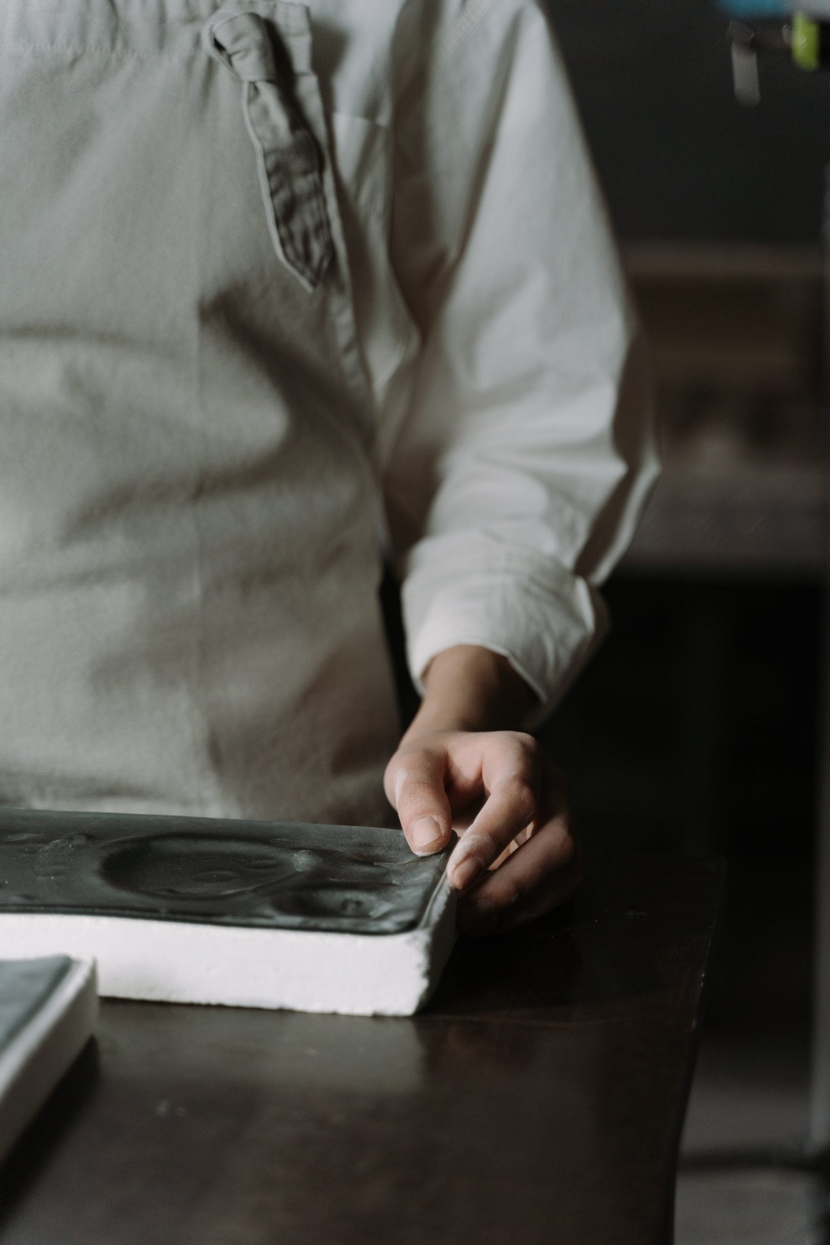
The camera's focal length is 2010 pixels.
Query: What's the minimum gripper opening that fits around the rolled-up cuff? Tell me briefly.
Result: Around 13cm, I'd say.
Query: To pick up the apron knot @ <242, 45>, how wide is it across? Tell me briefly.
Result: The apron knot @ <242, 45>: about 4cm.
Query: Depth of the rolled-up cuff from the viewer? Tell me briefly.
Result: Roughly 128cm.
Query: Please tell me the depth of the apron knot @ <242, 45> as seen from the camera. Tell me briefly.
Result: Looks like 120cm.
